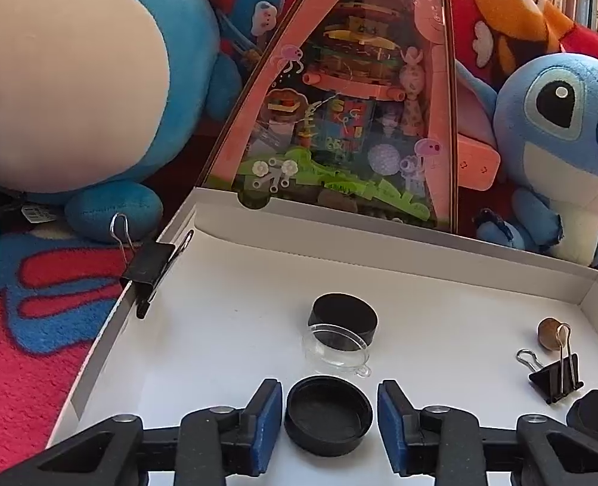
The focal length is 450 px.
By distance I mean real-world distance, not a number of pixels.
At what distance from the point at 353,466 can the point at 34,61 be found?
23.5 centimetres

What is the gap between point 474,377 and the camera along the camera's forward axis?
21.0 centimetres

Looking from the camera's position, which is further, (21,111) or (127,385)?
(21,111)

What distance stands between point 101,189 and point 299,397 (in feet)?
0.563

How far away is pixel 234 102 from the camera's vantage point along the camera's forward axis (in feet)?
0.878

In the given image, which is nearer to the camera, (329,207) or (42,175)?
(42,175)

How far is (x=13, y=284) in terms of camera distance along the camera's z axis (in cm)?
20.4

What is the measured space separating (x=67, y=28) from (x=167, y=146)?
97 mm

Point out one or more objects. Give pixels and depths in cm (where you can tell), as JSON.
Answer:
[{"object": "white box", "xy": [456, 258], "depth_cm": 28.2}, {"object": "pink triangular display box", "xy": [355, 103], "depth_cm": 27.0}, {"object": "round black cap", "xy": [328, 435], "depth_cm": 15.8}, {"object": "clear lid", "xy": [337, 347]}]

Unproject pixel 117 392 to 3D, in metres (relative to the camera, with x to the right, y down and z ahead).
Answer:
(-0.068, 0.054, 0.149)

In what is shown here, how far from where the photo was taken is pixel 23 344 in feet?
0.554

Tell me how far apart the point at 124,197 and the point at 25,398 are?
13.8cm

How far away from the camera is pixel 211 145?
28.3cm

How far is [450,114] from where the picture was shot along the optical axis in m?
0.249

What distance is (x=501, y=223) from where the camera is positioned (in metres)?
0.283

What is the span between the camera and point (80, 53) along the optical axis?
0.621 ft

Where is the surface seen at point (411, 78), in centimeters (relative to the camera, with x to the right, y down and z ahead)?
(6.7, -10.2, 25.4)

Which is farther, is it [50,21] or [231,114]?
[231,114]
